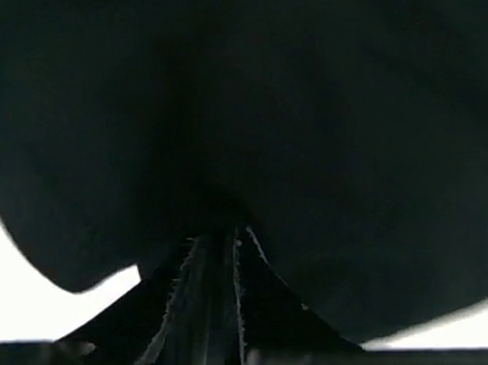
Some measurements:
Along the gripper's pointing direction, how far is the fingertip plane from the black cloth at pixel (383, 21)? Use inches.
about 0.8 in

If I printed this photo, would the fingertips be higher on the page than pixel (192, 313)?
yes

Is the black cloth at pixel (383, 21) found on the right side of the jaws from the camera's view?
yes

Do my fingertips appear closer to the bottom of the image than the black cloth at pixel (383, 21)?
yes

